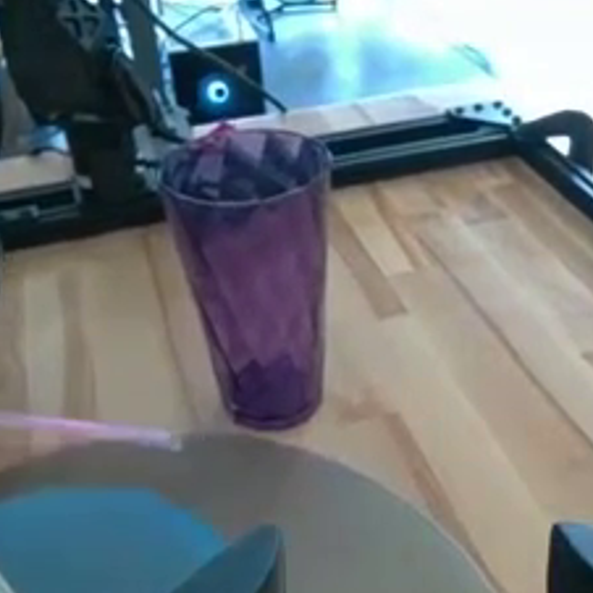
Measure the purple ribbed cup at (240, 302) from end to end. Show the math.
Physical span ≈ 16.6 cm
Opposite edges: (236, 420), (246, 131)
Apparent span = √((246 − 236)² + (420 − 131)²) = 289 px
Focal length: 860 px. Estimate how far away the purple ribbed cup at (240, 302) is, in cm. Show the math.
Depth = focal length × physical span ÷ apparent span = 860 × 16.6 ÷ 289 = 49.4 cm
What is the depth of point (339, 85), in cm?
320.1
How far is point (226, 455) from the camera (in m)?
0.504
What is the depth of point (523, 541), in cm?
44.7
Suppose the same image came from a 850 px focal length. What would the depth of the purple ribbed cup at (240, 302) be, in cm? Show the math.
Depth = focal length × physical span ÷ apparent span = 850 × 16.6 ÷ 289 = 48.8 cm
